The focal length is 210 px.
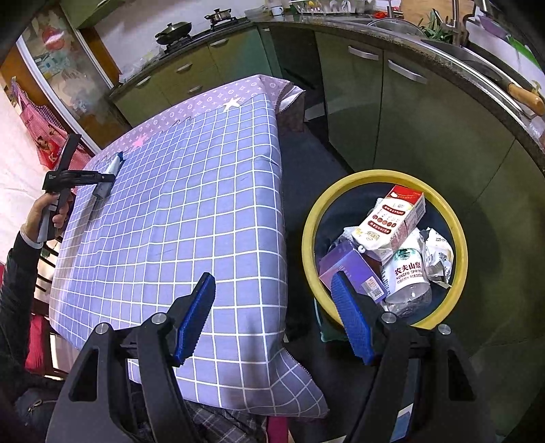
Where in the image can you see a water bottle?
(409,276)

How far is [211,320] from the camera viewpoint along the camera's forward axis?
0.612 ft

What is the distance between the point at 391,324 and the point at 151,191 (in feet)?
1.173

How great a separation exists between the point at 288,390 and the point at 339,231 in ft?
0.714

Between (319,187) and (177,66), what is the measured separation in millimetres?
1368

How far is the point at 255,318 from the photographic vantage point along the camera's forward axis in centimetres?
17.8

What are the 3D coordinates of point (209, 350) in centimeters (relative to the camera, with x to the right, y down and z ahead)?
(-5.9, 12.2, 17.2)

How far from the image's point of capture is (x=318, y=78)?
80.3 centimetres

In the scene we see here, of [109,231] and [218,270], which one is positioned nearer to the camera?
[218,270]

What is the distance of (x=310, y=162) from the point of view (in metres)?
1.184

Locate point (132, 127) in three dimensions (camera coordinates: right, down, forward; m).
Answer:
(-1.187, -0.833, 1.375)

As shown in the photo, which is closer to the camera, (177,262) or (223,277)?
(223,277)

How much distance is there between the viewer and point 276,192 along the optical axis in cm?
25.8

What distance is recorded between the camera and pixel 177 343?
6.2 centimetres

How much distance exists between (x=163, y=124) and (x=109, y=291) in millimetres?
386

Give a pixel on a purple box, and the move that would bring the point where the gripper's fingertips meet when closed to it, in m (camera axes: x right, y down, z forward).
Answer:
(351, 269), offset (0.090, 0.014, 0.093)

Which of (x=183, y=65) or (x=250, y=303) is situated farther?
(x=183, y=65)

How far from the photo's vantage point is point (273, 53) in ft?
3.636

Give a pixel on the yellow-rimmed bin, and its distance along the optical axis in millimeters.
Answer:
(378, 177), 273 millimeters

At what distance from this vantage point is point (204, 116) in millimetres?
378
